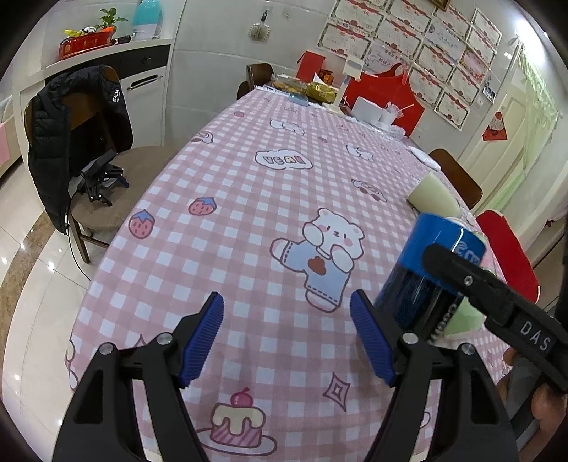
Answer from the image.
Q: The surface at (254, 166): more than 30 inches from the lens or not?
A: no
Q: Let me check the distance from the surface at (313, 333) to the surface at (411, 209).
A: approx. 12.9 inches
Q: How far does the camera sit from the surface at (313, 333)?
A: approx. 6.4 inches
